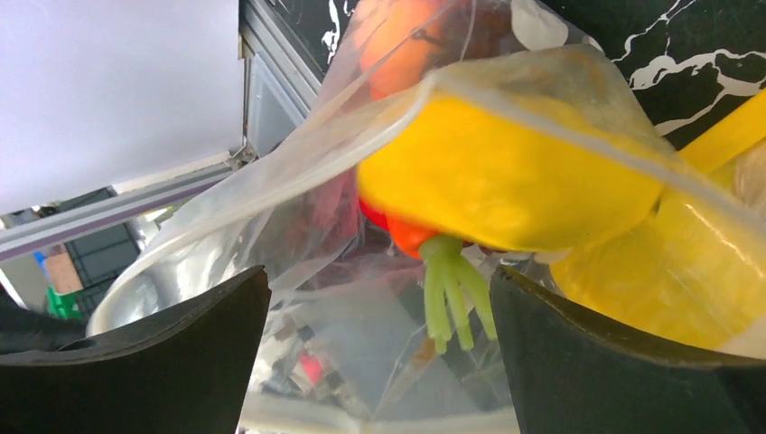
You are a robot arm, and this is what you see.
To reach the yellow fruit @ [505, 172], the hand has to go right.
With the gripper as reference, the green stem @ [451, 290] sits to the right.
